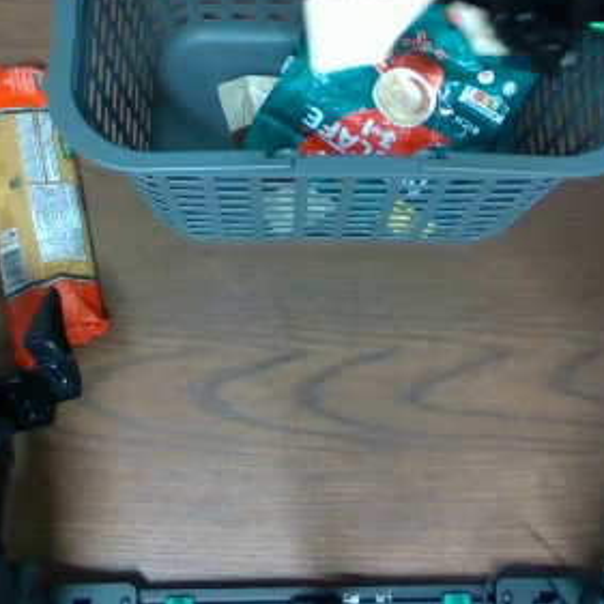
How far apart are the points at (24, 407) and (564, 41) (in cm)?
45.5
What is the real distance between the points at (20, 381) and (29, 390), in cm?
1.2
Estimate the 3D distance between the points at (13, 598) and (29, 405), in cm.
13.4
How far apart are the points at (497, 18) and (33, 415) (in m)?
0.444
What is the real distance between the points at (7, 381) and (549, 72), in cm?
42.4
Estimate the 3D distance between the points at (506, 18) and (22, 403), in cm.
43.7
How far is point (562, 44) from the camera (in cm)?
57.0
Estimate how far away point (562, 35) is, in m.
0.568
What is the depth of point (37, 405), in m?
0.724
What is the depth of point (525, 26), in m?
0.549
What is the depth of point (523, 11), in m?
0.545
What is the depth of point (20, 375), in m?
0.700
